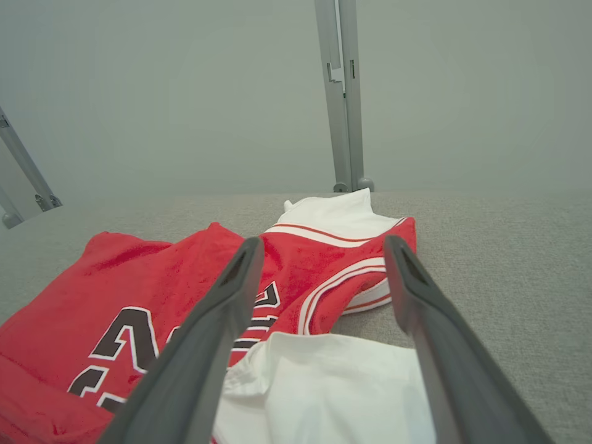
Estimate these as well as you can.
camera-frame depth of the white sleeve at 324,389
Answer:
Roughly 15.4 cm.
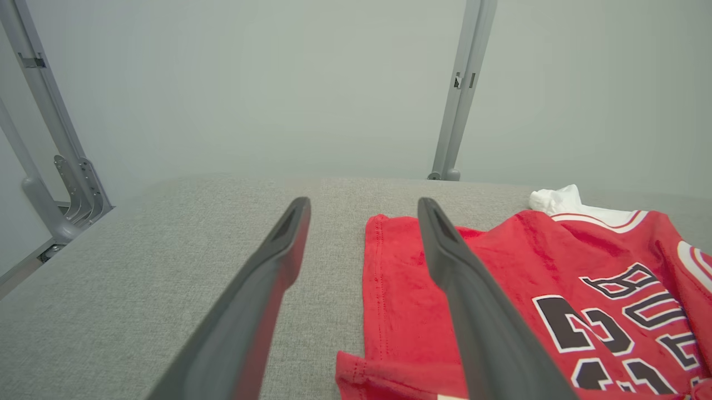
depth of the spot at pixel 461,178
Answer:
Roughly 79.9 cm.
